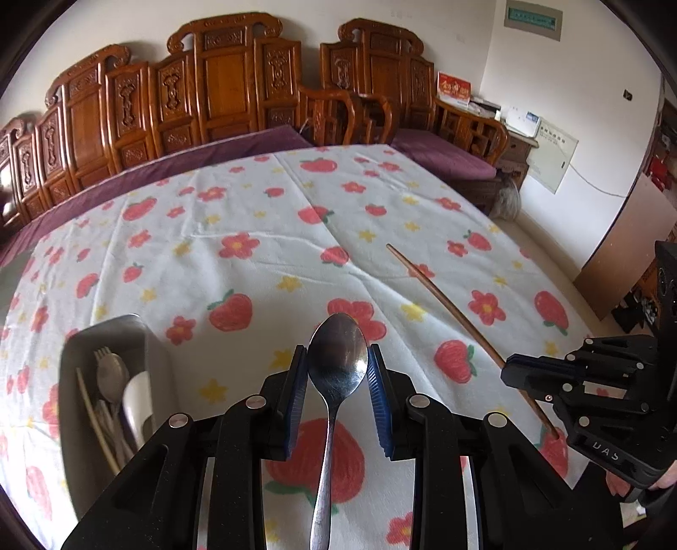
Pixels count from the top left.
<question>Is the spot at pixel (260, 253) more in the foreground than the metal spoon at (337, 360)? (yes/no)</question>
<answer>no</answer>
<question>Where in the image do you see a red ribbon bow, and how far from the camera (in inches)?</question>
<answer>not found</answer>
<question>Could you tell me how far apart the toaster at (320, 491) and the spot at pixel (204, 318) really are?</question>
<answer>not found</answer>
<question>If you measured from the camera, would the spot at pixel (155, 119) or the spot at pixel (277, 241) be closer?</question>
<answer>the spot at pixel (277, 241)</answer>
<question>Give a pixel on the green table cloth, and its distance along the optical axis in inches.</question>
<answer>green table cloth not visible</answer>
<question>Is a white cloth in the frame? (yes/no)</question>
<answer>yes</answer>
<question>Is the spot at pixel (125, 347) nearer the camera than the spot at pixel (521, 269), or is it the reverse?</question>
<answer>the spot at pixel (125, 347)</answer>
